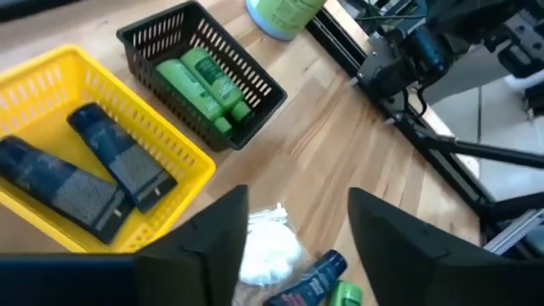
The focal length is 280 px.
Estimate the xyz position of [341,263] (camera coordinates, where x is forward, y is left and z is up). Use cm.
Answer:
(31.4, -7.7, -12.4)

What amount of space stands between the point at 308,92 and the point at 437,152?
0.322 m

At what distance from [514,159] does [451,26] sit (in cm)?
39.5

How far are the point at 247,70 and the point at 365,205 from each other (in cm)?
27.8

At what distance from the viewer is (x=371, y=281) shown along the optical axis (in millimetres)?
88

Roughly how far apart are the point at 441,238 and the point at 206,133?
25.1 centimetres

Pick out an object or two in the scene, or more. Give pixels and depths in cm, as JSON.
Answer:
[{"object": "yellow bin", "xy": [51, 93], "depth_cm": 22.3}, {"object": "black bin", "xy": [204, 72], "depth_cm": 31.6}, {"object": "white packet", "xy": [268, 251], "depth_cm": 27.2}]

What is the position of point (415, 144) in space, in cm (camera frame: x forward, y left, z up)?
(55.7, -28.7, 2.3)

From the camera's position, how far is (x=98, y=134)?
0.762 ft

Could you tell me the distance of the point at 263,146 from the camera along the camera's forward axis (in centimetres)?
35.4

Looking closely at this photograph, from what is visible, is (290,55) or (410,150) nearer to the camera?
(290,55)

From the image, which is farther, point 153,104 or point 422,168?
point 422,168

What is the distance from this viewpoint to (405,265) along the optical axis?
0.068 metres

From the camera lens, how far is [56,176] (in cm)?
20.7

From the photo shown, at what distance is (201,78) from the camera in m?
0.314

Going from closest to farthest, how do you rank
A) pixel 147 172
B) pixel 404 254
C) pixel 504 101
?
1. pixel 404 254
2. pixel 147 172
3. pixel 504 101

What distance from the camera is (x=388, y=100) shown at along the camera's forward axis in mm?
529

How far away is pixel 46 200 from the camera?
0.670 ft
